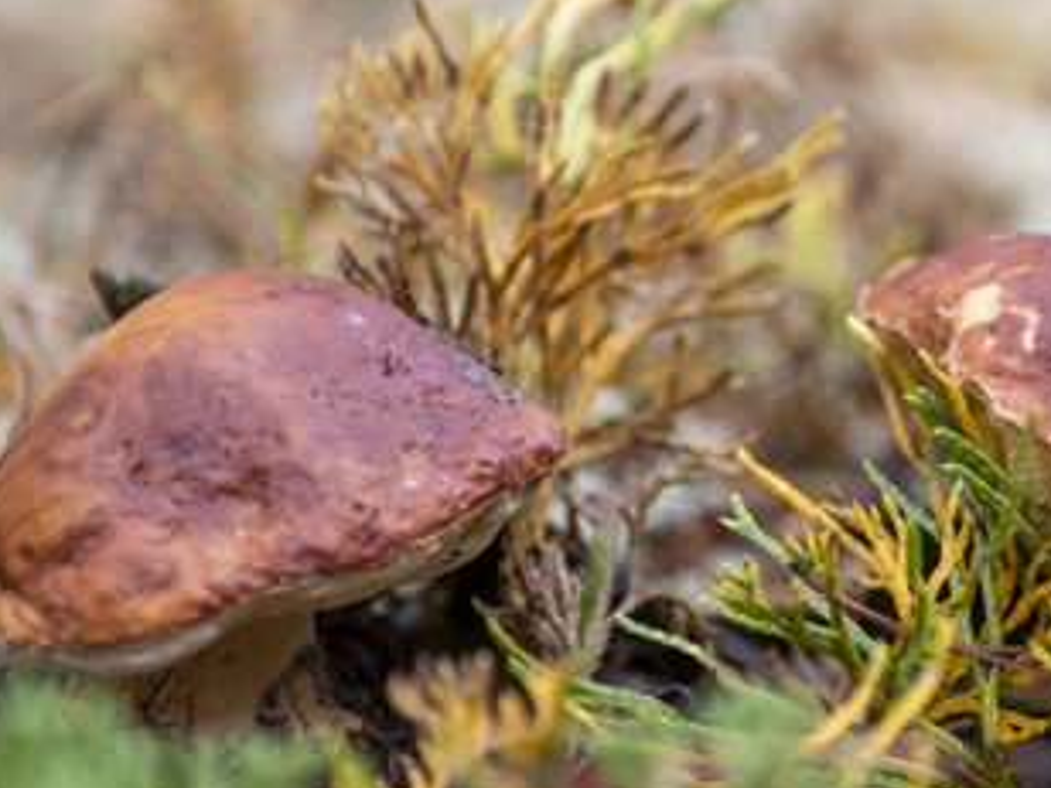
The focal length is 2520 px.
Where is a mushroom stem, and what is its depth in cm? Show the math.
Location: (226, 677)
Opposite edges: (148, 721), (315, 622)
Apparent span = sqrt((315 - 148)^2 + (721 - 622)^2) = 194 px
Physical span: about 2.4 cm
Distance from the camera = focal length * physical span / apparent span = 2520 * 2.4 / 194 = 31.2 cm
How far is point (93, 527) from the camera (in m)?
0.284
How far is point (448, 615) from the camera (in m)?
0.351
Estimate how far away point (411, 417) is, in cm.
29.7
